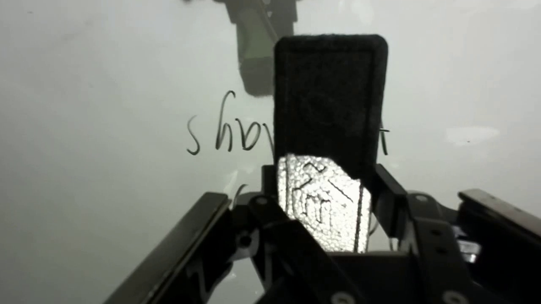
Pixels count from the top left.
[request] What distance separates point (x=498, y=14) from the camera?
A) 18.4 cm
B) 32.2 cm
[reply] B
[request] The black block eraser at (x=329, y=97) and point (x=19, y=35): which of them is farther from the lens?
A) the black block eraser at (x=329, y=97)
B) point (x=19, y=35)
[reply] B
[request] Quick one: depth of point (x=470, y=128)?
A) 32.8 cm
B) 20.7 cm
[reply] A
